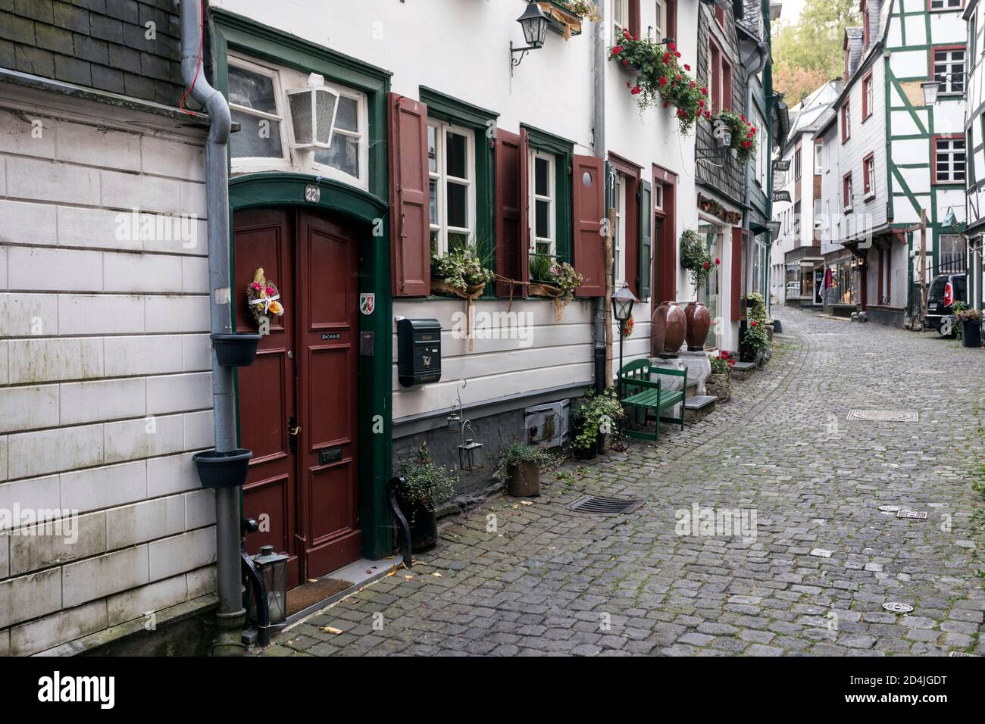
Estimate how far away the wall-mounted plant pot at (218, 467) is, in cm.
462.1
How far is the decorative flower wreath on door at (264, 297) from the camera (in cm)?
516.0
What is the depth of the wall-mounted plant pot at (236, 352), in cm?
459.8
